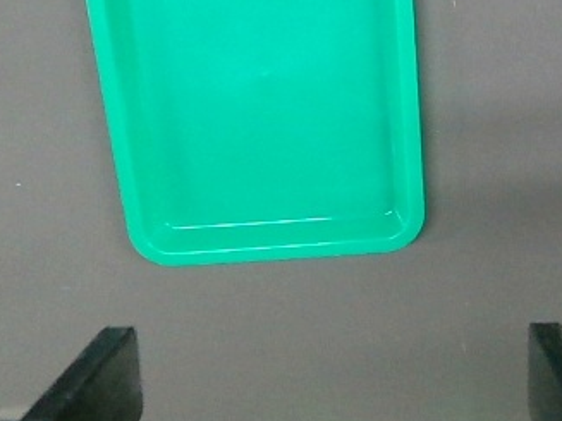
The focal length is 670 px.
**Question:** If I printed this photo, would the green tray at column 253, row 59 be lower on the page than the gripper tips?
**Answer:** no

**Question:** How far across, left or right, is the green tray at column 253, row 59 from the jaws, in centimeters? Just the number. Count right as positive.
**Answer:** -9.8

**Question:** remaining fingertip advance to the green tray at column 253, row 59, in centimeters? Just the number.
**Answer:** 42.2

